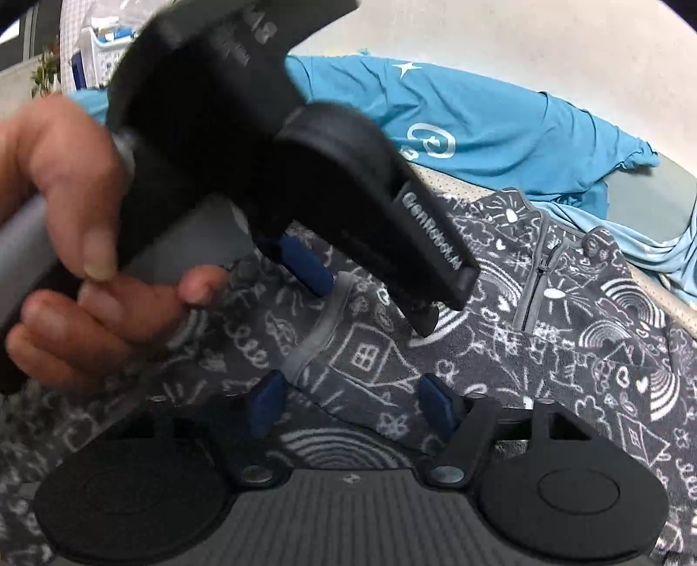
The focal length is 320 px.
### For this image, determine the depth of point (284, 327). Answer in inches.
I'd say 7.2 in.

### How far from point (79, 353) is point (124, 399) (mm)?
It's about 60 mm.

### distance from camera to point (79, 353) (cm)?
Close to 7.4 cm.

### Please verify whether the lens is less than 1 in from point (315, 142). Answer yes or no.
no

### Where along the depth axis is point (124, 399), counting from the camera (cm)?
Somewhere near 12.1 cm.

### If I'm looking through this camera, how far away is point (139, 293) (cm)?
That's 8.8 cm.

